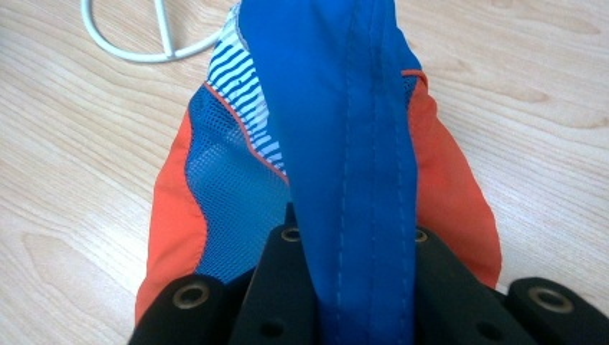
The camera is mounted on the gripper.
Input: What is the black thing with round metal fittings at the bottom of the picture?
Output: A robot gripper
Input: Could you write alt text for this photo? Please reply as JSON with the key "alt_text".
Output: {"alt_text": "A black gripper holding a blue and orange fabric item with mesh and striped panels above a light wood-grain surface."}
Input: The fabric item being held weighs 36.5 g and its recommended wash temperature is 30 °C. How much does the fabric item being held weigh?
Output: The fabric item weighs 36.5 g.
Input: Which one is less deep in the scene, point column 321, row 282 or point column 115, row 291?
Output: Point column 321, row 282
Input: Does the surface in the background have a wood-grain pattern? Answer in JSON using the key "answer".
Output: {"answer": "yes"}
